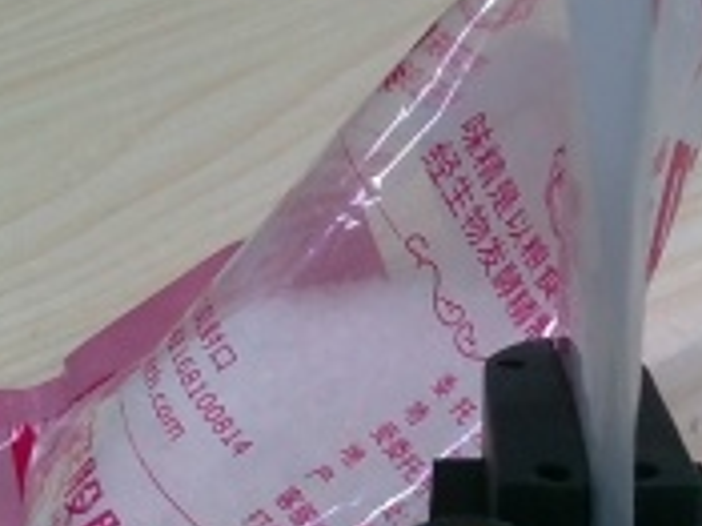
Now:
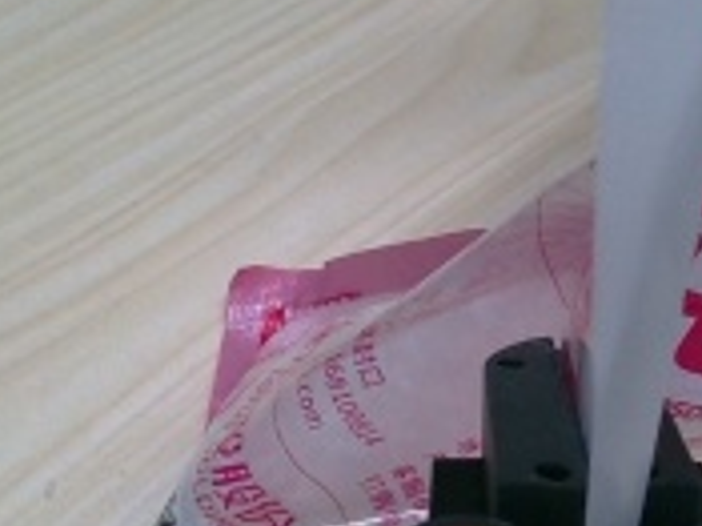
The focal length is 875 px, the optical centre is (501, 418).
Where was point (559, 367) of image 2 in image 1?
on the gripper
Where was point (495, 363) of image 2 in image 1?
on the gripper
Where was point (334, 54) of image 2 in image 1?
out of view
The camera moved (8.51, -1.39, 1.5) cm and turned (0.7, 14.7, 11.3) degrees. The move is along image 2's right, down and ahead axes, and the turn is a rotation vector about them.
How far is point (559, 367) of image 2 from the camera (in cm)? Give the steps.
Match in image 1: it moves with the camera, so can't triangulate
Depth by eye ≈ 10.2 cm
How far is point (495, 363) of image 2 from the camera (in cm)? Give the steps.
Match in image 1: it moves with the camera, so can't triangulate
Depth by eye ≈ 10.3 cm
